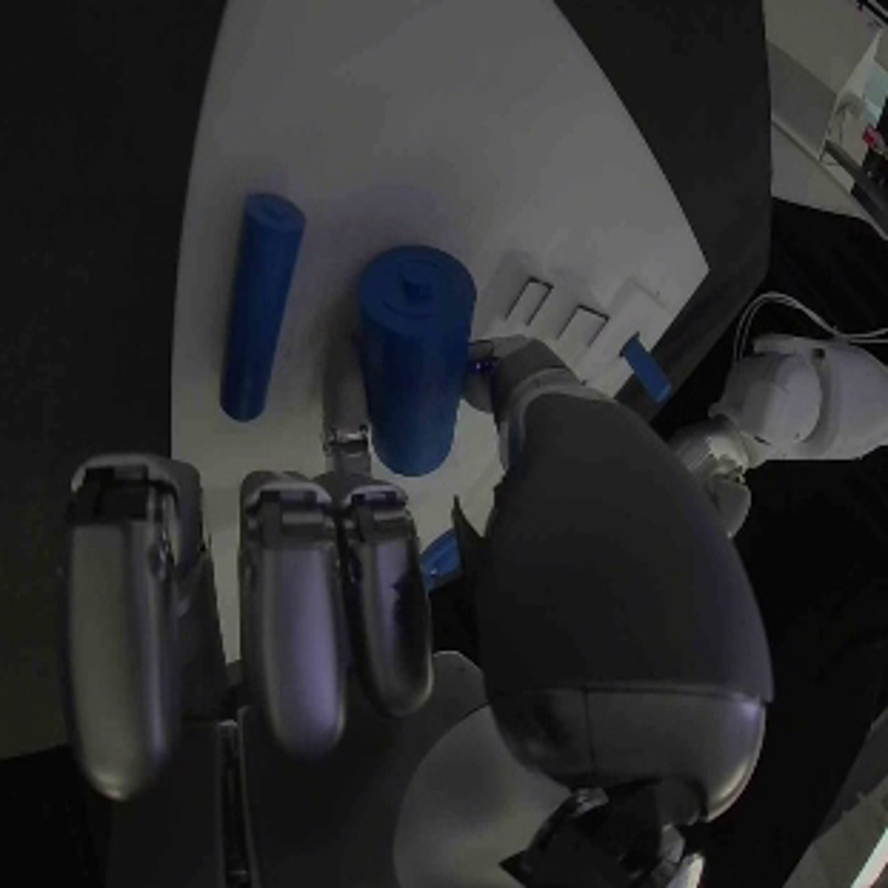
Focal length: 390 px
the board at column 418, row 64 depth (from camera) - 3 inches
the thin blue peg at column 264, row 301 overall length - 2 inches
